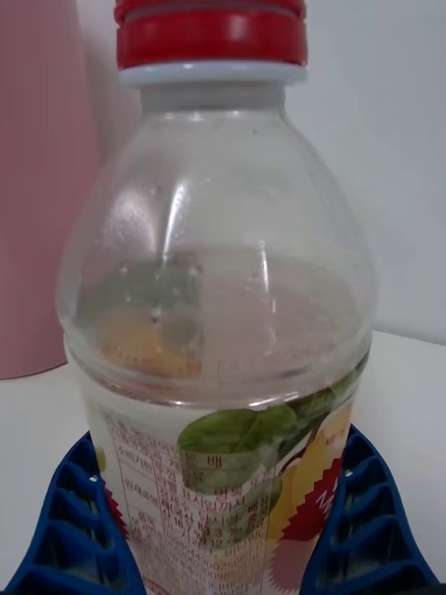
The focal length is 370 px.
Is point (384,146) less than 11 centimeters out from the lens? Write 1 for yes and 0 for no.
Answer: 0
Report the depth value at point (425,63).
Answer: Around 20.7 centimeters.
Who's closer to the camera, point (378,422) or point (24,30)?
Answer: Point (24,30).
camera to point (406,332) distance pls
Answer: Around 29.6 centimeters.
Would you say point (344,51) or point (414,331) is farther from the camera?
Answer: Point (414,331).
How far apart are point (24,30) and point (344,51) in real space, point to point?
Answer: Around 17.3 centimeters.
